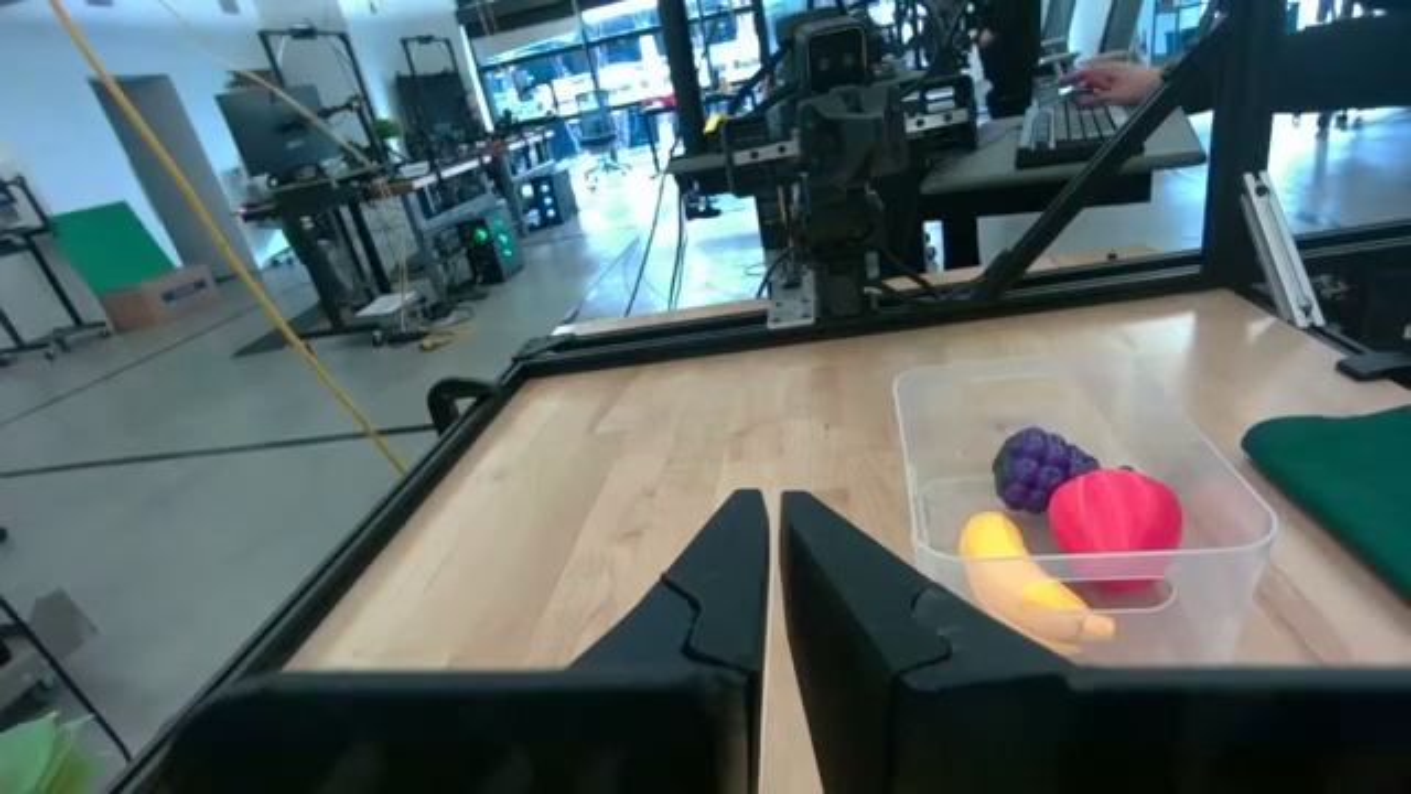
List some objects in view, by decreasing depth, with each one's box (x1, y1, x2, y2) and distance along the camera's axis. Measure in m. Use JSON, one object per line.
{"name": "cardboard box", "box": [99, 265, 220, 333], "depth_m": 5.395}
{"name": "green board", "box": [53, 203, 174, 296], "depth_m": 5.211}
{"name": "office chair", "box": [578, 90, 628, 190], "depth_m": 4.927}
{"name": "black computer monitor", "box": [395, 71, 476, 135], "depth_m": 4.713}
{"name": "black computer monitor", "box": [216, 86, 340, 176], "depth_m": 3.915}
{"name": "black keyboard", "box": [1016, 99, 1127, 170], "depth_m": 1.025}
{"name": "purple toy grapes", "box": [992, 428, 1100, 514], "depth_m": 0.390}
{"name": "green cloth", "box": [1241, 406, 1411, 598], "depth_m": 0.376}
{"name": "red toy pepper", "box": [1049, 470, 1182, 591], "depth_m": 0.343}
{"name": "yellow toy banana", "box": [959, 512, 1116, 655], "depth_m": 0.299}
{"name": "clear plastic bin", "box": [895, 355, 1277, 664], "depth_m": 0.290}

